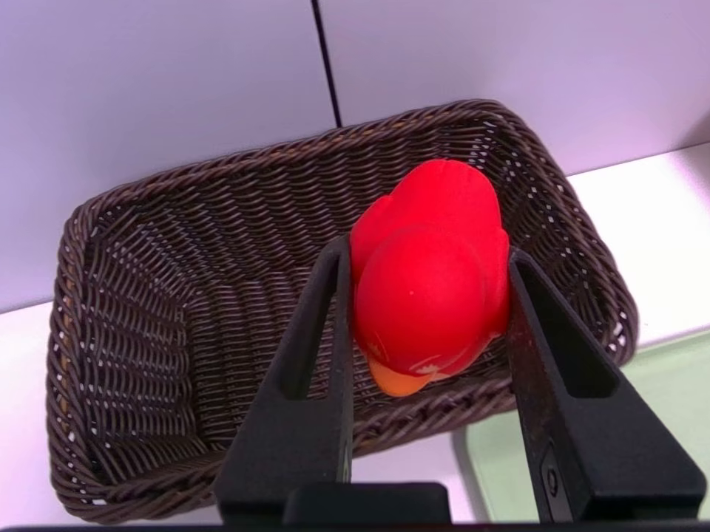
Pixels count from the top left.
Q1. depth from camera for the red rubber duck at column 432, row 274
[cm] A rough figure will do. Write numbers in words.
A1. nine centimetres

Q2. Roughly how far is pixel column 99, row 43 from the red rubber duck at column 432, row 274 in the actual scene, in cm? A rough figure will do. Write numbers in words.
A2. twenty-five centimetres

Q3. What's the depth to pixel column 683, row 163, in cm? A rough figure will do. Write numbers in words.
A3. forty centimetres

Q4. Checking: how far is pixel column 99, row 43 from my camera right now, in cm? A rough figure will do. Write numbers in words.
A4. twenty-six centimetres

